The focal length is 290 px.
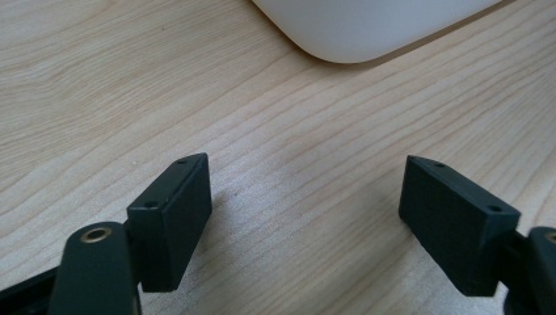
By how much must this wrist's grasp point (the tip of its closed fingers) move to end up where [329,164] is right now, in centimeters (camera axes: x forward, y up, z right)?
(0.1, 0.5, 1.1)

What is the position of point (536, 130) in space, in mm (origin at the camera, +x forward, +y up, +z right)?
(123, 12, 113)

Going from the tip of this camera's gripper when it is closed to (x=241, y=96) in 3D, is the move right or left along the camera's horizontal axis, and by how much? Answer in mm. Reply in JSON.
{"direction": "left", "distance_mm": 26}

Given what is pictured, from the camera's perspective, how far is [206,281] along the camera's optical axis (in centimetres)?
9.3

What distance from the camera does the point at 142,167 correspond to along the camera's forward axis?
0.370 feet

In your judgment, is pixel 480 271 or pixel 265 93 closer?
pixel 480 271

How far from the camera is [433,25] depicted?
13.3 centimetres

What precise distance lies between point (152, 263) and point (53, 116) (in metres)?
0.102

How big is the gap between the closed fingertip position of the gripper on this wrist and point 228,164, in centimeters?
3.0

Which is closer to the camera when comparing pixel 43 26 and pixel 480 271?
pixel 480 271

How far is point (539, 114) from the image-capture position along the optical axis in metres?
0.127

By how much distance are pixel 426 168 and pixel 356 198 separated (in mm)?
34

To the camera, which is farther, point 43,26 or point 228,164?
point 43,26

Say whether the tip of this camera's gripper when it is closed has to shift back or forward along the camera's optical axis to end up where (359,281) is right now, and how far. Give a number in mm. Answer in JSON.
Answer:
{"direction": "back", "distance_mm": 20}

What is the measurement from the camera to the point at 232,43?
0.486ft

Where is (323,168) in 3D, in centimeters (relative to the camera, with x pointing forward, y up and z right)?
(11.4, -0.4, 1.8)

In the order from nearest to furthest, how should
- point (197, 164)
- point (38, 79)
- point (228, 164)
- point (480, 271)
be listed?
point (480, 271) → point (197, 164) → point (228, 164) → point (38, 79)

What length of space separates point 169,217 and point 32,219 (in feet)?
0.245

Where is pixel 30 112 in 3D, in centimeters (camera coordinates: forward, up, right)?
(12.5, 2.0, -11.0)

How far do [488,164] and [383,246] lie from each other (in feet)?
0.192

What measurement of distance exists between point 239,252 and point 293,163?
4.0cm

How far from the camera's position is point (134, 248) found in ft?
0.206

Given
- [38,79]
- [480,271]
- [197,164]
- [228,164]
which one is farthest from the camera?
[38,79]

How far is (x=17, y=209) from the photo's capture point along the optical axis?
0.104 meters

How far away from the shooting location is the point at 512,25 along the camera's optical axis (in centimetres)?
15.8

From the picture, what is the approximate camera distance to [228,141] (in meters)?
0.119

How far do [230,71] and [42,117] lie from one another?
0.085 meters
